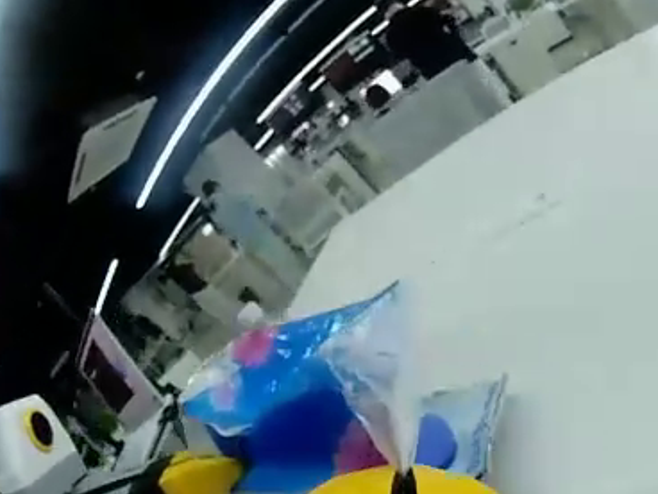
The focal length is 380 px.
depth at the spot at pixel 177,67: 339 cm
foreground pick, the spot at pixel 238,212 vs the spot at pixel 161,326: the spot at pixel 238,212
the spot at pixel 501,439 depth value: 25 cm
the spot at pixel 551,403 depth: 24 cm
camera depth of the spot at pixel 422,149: 125 cm
